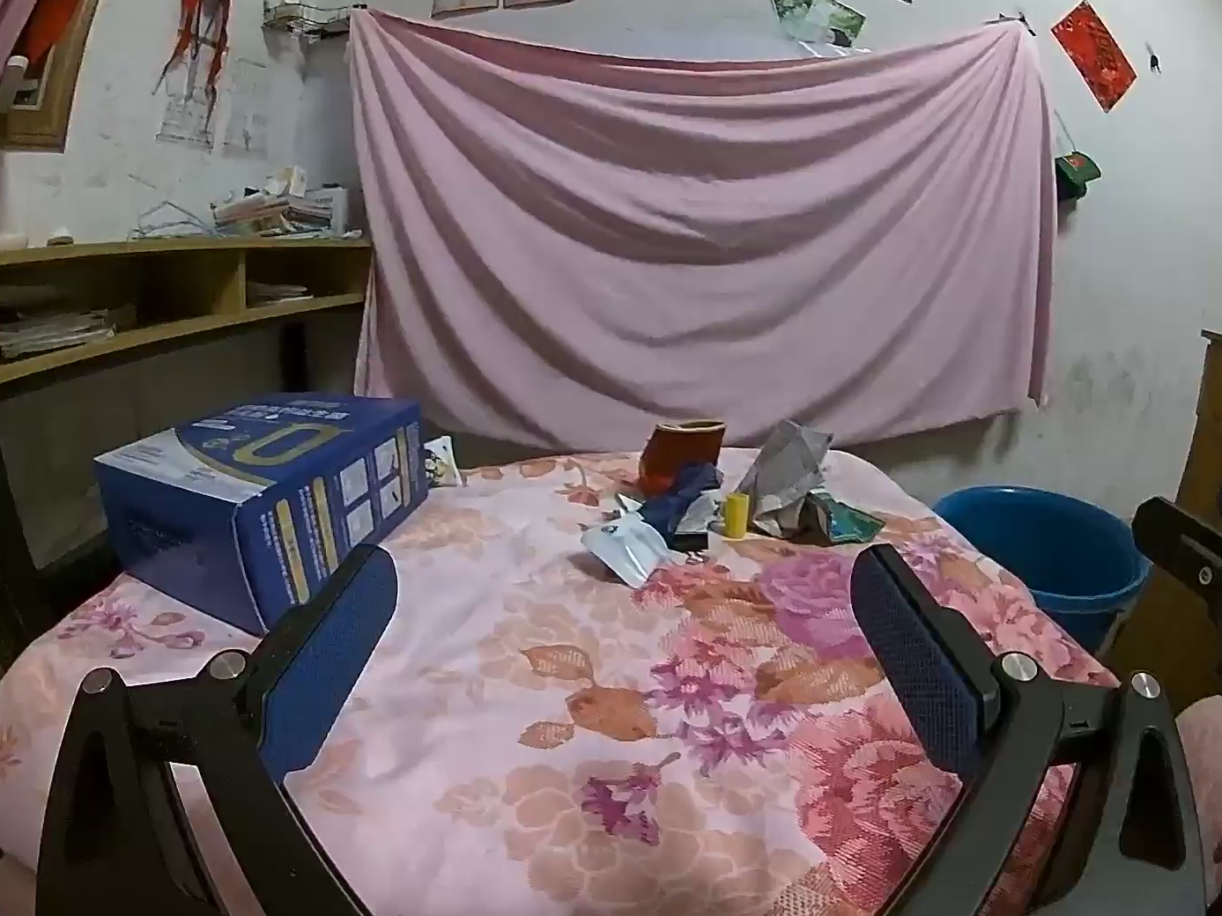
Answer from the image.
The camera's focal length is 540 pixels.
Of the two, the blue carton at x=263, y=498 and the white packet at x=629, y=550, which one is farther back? white packet
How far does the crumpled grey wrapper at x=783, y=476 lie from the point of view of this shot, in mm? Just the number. 371
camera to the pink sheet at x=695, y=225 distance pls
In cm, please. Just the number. 118.6
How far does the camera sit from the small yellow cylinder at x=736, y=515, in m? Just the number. 0.352
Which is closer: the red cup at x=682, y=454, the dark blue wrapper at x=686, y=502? dark blue wrapper
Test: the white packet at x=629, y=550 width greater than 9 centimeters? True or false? False.
